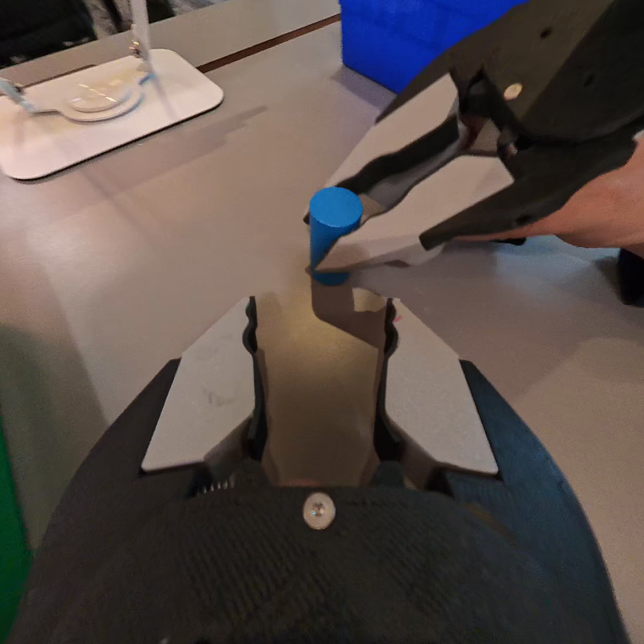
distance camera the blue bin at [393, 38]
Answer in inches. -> Its depth is about 10.7 inches.
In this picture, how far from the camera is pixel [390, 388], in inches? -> Close to 3.1 inches.
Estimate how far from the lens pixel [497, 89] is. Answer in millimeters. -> About 115 millimeters.
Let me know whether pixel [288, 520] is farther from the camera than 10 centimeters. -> No
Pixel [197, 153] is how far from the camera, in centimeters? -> Estimated at 26.5 centimeters.
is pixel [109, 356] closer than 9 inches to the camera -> Yes
